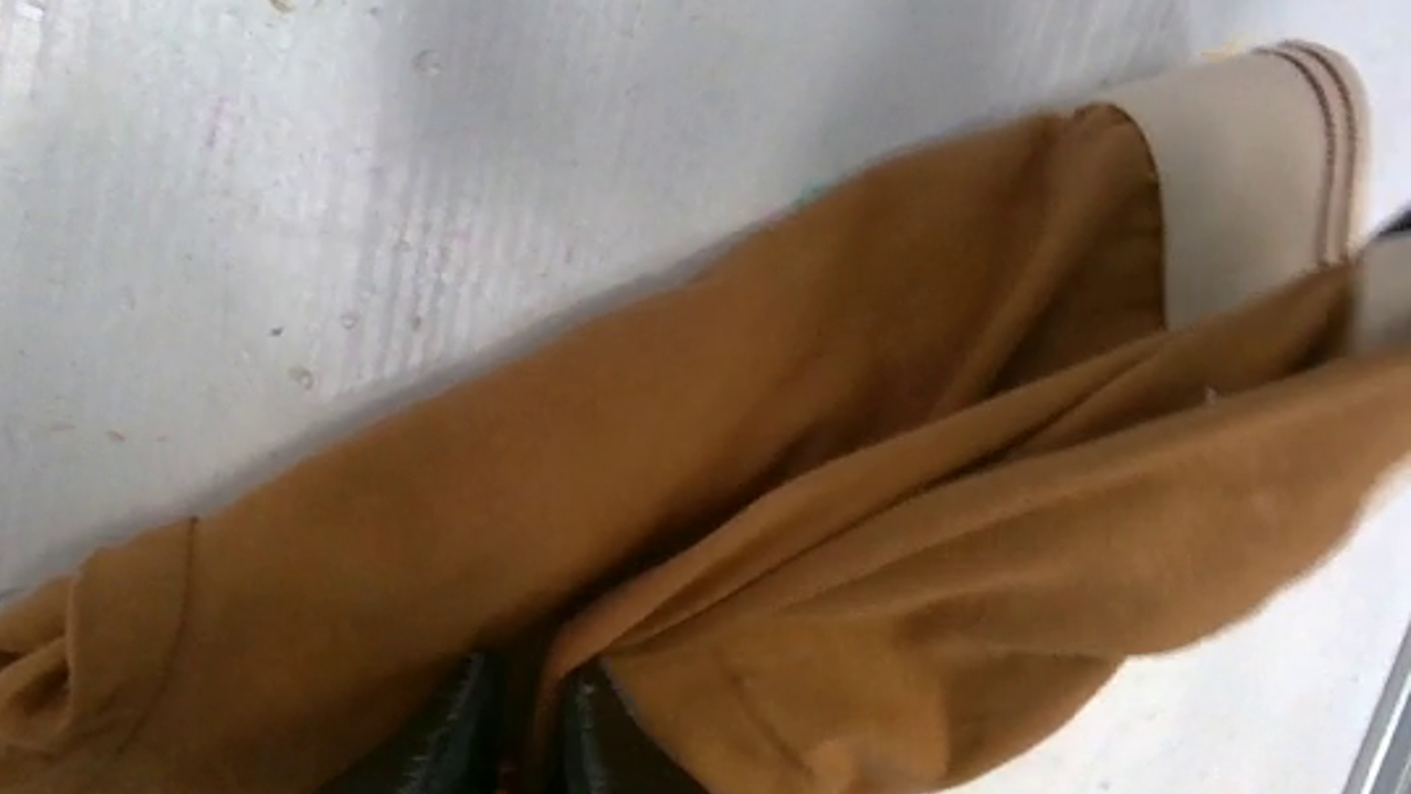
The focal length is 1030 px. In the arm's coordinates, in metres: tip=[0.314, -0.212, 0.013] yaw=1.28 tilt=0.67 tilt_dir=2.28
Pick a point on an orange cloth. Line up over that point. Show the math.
Orange cloth: at (865, 495)
Where the gripper would land: (530, 661)
Gap right in the picture ~ 0.043 m
Gap up in the picture ~ 0.025 m
Picture right, in the arm's axes = (cos(yaw), sin(yaw)) = (cos(1.28), sin(1.28)) = (0.287, 0.958)
Picture up, in the arm's axes = (-sin(yaw), cos(yaw)) = (-0.958, 0.287)
Move = gap right * picture right + gap up * picture up = 0.043 * (0.287, 0.958) + 0.025 * (-0.958, 0.287) = (-0.012, 0.048) m
Target = tip + move = (0.314, -0.212) + (-0.012, 0.048) = (0.302, -0.164) m
Distance to move = sqrt((-0.012)**2 + 0.048**2) = 0.049 m
Lined up before the move (within 0.02 m)? 0.049 >= 0.02, so no
